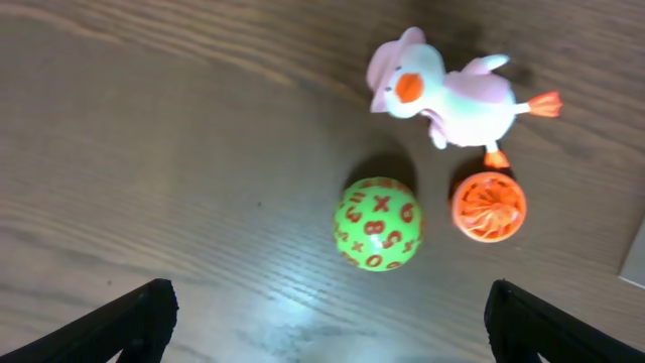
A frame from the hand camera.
end effector proximity winner the green ball at 378,222 vs the orange ball at 488,206 - the green ball
